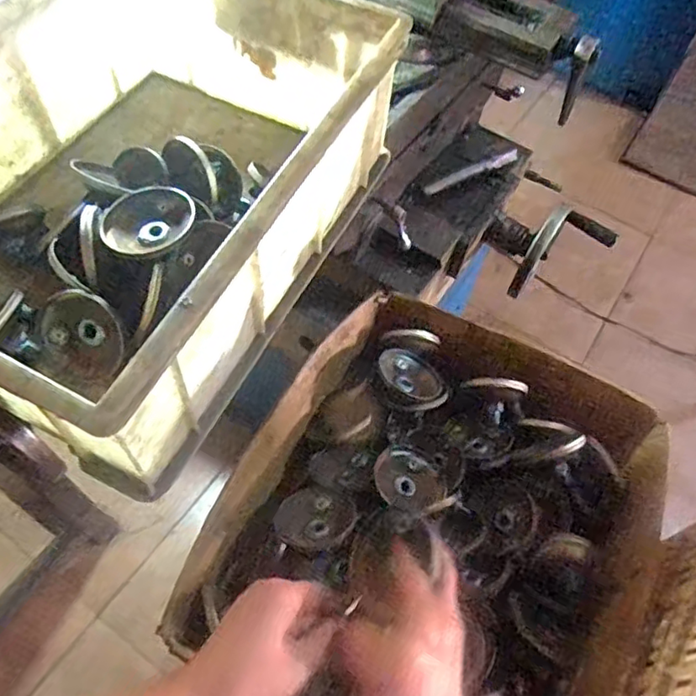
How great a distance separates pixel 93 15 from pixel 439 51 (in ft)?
1.339

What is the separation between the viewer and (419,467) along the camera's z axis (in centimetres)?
63.7

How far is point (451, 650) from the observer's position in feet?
1.208

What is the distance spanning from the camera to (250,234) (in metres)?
0.403

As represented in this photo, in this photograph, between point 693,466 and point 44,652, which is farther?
point 693,466

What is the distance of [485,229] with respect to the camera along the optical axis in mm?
904

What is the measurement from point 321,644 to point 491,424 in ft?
1.201

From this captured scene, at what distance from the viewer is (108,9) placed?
64.6 cm

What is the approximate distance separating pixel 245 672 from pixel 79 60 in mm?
614

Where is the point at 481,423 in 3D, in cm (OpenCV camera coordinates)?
(15.3, 8.7, 68.3)

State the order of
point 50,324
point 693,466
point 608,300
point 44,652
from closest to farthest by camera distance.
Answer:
point 50,324 < point 44,652 < point 693,466 < point 608,300

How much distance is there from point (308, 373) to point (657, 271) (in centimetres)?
159.3

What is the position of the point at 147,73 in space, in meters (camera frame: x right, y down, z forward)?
(-0.243, -0.333, 0.720)

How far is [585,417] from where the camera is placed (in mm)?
682

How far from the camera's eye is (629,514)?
61.7cm

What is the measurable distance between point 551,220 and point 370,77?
445mm

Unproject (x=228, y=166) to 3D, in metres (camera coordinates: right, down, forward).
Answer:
(-0.123, -0.187, 0.609)

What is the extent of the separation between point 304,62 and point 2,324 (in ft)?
1.279

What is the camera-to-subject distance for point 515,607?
1.914 ft

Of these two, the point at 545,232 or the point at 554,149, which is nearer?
the point at 545,232

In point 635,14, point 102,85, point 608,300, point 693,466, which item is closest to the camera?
point 102,85

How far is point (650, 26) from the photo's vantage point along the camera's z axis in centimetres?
207.7

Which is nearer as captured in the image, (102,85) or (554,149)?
(102,85)
